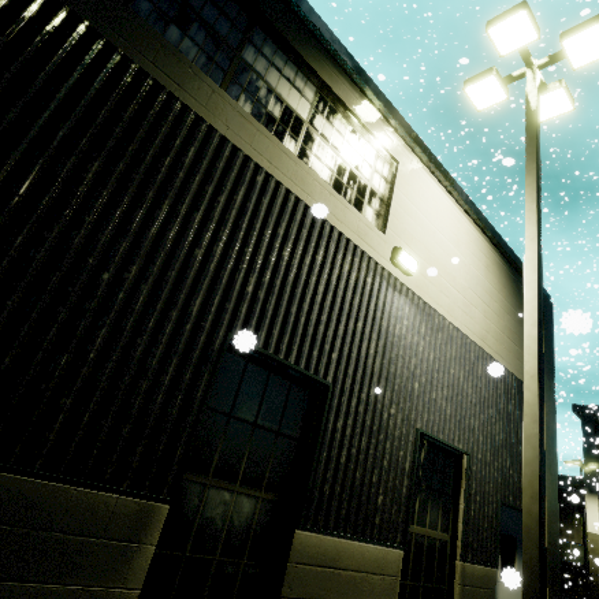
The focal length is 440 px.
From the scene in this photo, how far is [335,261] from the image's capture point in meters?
5.70

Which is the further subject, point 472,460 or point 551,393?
point 551,393

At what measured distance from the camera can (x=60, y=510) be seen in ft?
11.0

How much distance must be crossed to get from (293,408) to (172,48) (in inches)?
160

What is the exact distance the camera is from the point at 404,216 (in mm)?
7003

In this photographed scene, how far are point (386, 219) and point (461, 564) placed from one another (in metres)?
5.31

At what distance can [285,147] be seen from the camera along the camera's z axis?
5323mm

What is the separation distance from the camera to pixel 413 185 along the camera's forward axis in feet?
24.1

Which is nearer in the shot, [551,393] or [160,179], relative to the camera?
[160,179]

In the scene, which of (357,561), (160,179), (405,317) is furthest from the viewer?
(405,317)

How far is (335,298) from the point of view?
221 inches

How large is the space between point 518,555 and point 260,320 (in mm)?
7375

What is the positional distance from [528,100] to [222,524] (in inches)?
308

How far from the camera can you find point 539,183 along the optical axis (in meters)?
6.41

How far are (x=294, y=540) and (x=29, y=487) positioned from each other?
8.60 feet

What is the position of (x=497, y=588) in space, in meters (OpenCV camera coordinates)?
(3.37, 4.85, 7.67)

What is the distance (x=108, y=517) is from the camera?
355 cm

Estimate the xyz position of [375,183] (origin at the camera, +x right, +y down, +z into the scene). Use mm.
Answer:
(1229, -1872, 6823)

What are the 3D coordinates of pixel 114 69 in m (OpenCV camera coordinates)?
(-1.69, -2.12, 3.94)

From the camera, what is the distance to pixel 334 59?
6243 mm

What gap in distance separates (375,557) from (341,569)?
2.02 ft

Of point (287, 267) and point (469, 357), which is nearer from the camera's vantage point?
point (287, 267)

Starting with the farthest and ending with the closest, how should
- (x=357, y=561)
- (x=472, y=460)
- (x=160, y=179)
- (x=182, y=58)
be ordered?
(x=472, y=460) > (x=357, y=561) > (x=182, y=58) > (x=160, y=179)
